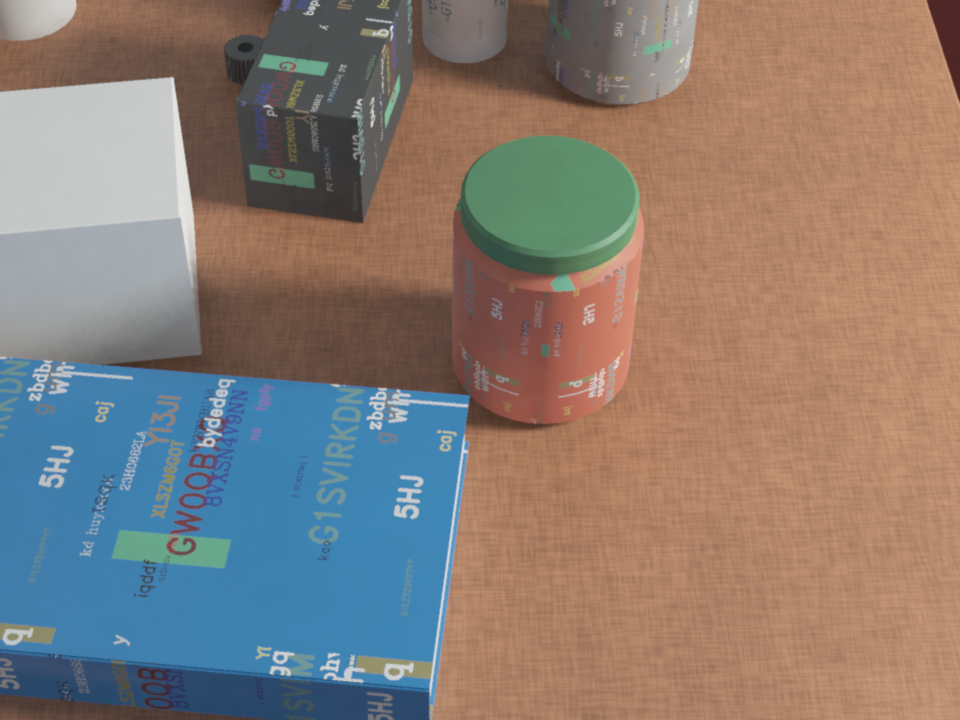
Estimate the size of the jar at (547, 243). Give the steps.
Actual span ≈ 13.8 cm
Opposite edges: (546, 423), (549, 136)
Span in the image = √((549 − 546)² + (423 − 136)²) = 287 px
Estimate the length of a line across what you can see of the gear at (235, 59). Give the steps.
Actual span ≈ 2.7 cm
Opposite edges: (228, 76), (247, 35)
Span in the image = √((247 − 228)² + (76 − 35)²) = 45 px
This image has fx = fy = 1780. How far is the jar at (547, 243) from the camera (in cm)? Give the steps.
Depth = focal length × actual span / span in the image = 1780 × 13.8 / 287 = 85.6 cm
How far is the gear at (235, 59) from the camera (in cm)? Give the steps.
Depth = focal length × actual span / span in the image = 1780 × 2.7 / 45 = 106.8 cm
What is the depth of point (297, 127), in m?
0.923
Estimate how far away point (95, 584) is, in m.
0.764
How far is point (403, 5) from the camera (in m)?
0.984
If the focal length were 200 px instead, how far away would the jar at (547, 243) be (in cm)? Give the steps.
Depth = focal length × actual span / span in the image = 200 × 13.8 / 287 = 9.6 cm
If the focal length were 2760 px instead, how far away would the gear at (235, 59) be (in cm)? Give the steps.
Depth = focal length × actual span / span in the image = 2760 × 2.7 / 45 = 165.6 cm
